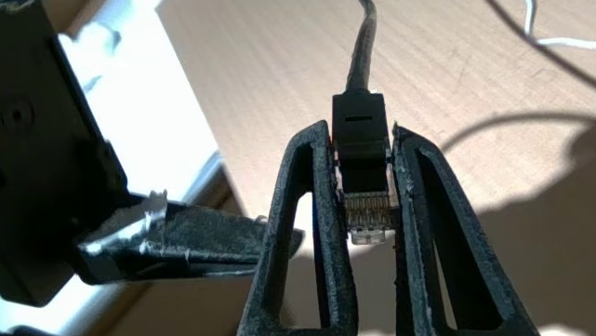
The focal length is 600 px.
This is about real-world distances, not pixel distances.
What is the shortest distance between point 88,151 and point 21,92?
32 millimetres

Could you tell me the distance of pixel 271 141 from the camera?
637 mm

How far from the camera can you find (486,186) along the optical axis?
0.432 metres

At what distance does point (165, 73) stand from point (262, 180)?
64.9cm

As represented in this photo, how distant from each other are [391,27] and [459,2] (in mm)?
74

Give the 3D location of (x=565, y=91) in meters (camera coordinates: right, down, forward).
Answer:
(0.189, -0.054, 0.422)

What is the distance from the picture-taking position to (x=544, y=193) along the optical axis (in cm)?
40.0

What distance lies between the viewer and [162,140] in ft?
3.532

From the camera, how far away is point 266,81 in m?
0.697

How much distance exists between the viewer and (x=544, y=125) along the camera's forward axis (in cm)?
42.4

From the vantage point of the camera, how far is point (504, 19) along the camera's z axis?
1.616ft

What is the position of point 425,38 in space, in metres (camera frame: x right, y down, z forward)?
(0.115, -0.117, 0.546)

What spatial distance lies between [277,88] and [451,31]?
0.217m

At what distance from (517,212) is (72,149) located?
310mm

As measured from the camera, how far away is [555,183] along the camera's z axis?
1.304 ft

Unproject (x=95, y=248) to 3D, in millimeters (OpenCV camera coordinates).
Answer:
(-64, 25, 190)

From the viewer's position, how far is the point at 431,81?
0.518m
